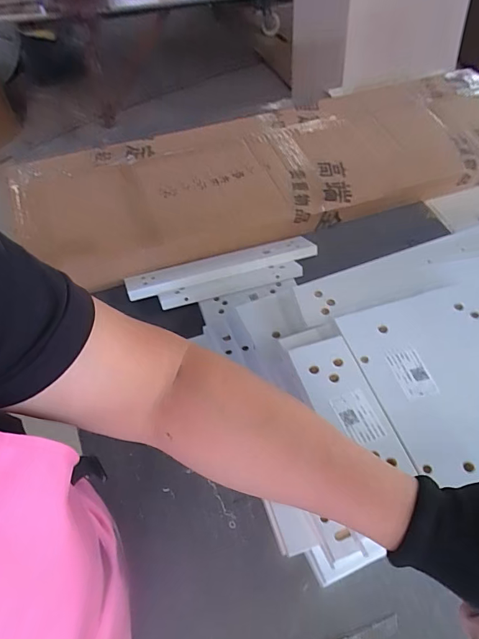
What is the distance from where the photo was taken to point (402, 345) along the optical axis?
0.465m

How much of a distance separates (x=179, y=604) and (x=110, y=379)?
43.1cm

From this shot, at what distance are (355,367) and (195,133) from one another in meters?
0.716

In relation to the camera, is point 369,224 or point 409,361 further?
point 369,224

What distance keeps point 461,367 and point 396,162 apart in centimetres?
66.2

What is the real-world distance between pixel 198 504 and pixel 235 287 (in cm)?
39.0

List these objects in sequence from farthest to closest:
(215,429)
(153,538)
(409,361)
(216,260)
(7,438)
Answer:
(216,260)
(153,538)
(409,361)
(215,429)
(7,438)

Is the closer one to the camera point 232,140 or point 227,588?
point 227,588

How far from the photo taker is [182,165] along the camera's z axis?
0.899 m

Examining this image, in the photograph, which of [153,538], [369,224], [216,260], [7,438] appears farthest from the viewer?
[369,224]

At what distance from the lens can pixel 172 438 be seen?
26.2 cm

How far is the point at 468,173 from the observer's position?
910 mm

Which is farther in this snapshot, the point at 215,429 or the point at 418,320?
the point at 418,320

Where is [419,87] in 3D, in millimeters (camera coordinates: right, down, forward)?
(447, -557, 1095)

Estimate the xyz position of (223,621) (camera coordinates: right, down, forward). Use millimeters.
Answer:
(-22, 398, 467)

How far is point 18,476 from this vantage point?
177 millimetres

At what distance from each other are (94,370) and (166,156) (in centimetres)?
78.2

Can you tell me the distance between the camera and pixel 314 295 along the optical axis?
0.564 m

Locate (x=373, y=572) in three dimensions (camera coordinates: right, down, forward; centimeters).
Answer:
(18.3, 34.5, 49.1)

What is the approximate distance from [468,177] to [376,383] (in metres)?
0.696

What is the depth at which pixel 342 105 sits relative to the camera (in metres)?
1.053

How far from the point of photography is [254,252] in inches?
31.89

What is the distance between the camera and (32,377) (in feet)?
0.631
